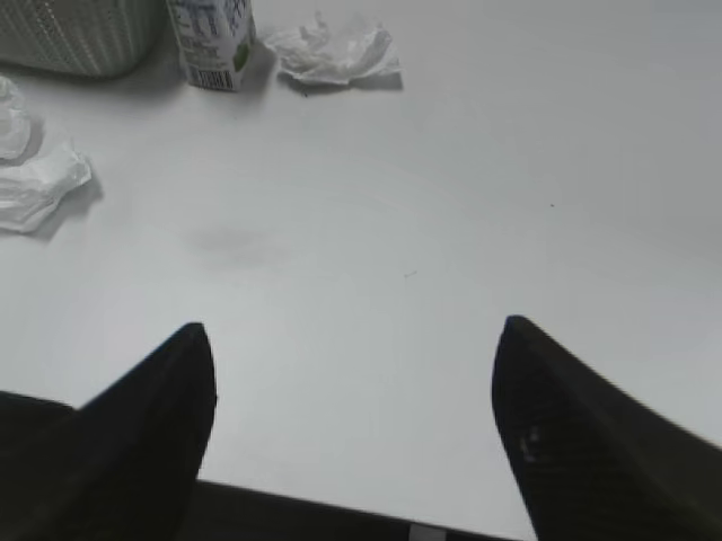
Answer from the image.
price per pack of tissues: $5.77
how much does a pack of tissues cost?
$5.77
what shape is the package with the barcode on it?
boxy, with flat sides
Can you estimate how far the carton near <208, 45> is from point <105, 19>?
65 millimetres
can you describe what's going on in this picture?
a mostly empty white tabletop is seen from above, with two dark gripper fingers reaching in from the bottom. along the top and left edges there are some crumpled white tissues or papers, a box-like package with a barcode, and part of a grey container.
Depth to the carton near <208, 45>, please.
392 millimetres
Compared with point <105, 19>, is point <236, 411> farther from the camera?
no
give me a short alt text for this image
dark gripper fingers over a white table with crumpled white paper and a small package near the far edge.
